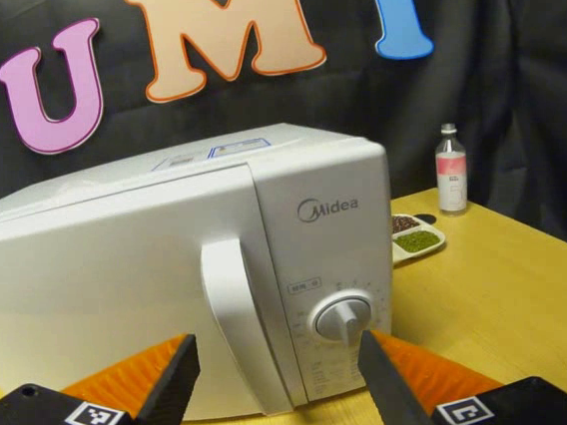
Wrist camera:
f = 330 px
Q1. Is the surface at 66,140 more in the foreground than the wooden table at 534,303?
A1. no

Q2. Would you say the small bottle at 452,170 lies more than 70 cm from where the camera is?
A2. no

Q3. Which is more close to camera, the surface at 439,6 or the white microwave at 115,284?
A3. the white microwave at 115,284

